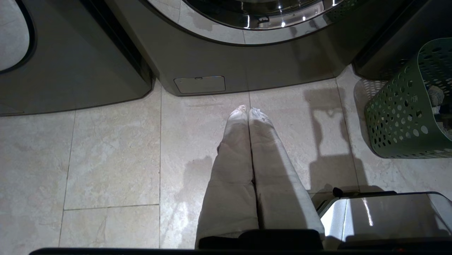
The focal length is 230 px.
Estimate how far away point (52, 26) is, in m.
0.481
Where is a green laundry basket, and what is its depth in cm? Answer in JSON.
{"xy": [407, 136], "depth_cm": 59.6}
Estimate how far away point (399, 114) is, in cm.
61.4
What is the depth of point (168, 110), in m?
0.862
